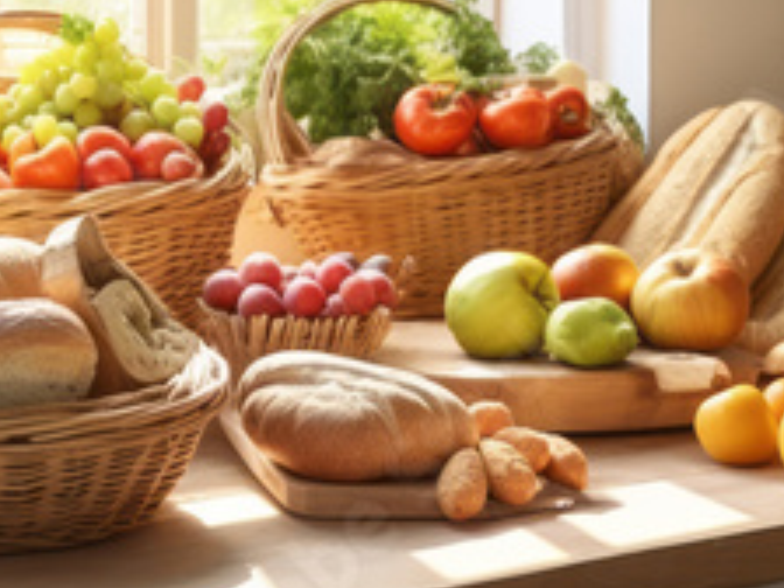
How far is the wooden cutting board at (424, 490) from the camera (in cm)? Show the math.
Edge pixels: (218, 422), (574, 506)
Actual span ≈ 27.9 cm
Apparent span = √((574 - 218)² + (506 - 422)²) = 366 px
Focal length ≈ 1750 px
Depth = focal length · actual span / apparent span = 1750 · 27.9 / 366 = 133.4 cm
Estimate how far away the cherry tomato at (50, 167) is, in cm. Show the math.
Edge pixels: (9, 167), (81, 167)
Actual span ≈ 6.9 cm
Apparent span = 81 - 9 = 72 px
Depth = focal length · actual span / apparent span = 1750 · 6.9 / 72 = 167.7 cm
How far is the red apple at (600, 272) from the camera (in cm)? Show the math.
Edge pixels: (550, 274), (639, 274)
Actual span ≈ 8.9 cm
Apparent span = 639 - 550 = 89 px
Depth = focal length · actual span / apparent span = 1750 · 8.9 / 89 = 175.0 cm
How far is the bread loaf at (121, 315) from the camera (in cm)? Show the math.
Edge pixels: (45, 240), (169, 380)
Actual span ≈ 14.1 cm
Apparent span = √((169 - 45)² + (380 - 240)²) = 187 px
Depth = focal length · actual span / apparent span = 1750 · 14.1 / 187 = 132.0 cm
